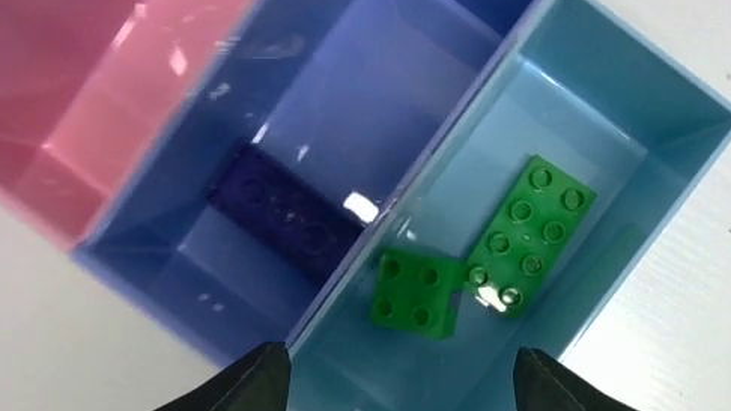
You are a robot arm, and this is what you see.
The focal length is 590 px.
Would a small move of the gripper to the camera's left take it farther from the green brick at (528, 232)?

Yes

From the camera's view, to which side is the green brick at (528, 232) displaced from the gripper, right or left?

Right

